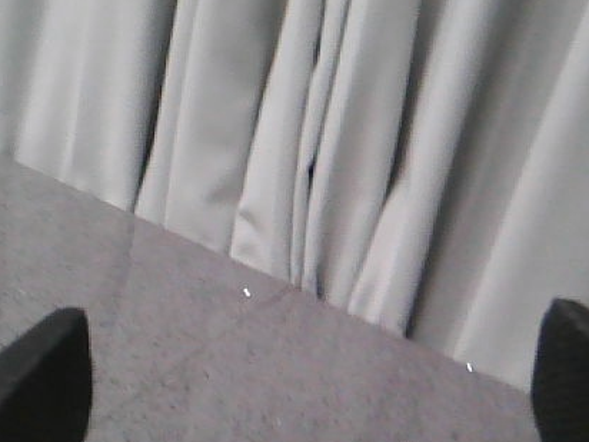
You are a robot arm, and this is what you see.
Measure the straight-line distance from point (169, 259) to point (498, 431). I need it in millimeters.

approx. 341 mm

Does point (543, 246) lie beyond 350 mm of the camera?

yes

Work out how far point (498, 431) is from the camera's viewpoint. I need it in millimeters.

approx. 560 mm

Length of the straight line joining point (543, 246) and point (329, 198)? I need it in millimeters.

approx. 196 mm

